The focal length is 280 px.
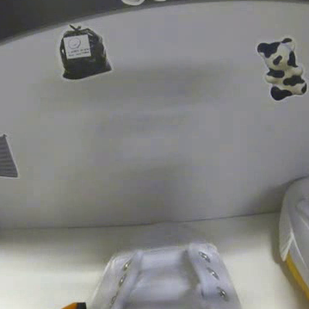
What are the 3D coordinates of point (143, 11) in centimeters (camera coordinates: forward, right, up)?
(16.8, -0.2, 11.3)

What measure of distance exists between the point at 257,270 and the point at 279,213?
3.27 inches

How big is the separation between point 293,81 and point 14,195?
27.8 centimetres

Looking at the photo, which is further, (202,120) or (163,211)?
(163,211)

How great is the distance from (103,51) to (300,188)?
19.3cm

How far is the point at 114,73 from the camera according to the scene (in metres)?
0.190

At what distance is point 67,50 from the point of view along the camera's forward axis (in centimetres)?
18.0

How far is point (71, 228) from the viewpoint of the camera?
0.261 m

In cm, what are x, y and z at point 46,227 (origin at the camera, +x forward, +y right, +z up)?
(26.3, -11.1, -8.8)

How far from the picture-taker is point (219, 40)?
7.03 inches

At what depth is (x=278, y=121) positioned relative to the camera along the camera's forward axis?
207 millimetres

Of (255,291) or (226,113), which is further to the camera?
(226,113)

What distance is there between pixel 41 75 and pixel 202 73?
0.119 meters

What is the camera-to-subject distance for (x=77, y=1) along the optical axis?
16.2 centimetres

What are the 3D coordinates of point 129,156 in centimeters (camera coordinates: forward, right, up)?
(22.3, -2.0, -0.2)

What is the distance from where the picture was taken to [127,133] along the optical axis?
0.213m

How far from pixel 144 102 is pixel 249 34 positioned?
0.329 feet

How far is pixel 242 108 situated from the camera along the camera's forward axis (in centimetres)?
20.3

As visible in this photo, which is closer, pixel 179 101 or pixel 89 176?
pixel 179 101

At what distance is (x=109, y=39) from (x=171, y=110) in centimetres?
7.4

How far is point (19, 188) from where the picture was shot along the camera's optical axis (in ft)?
0.785
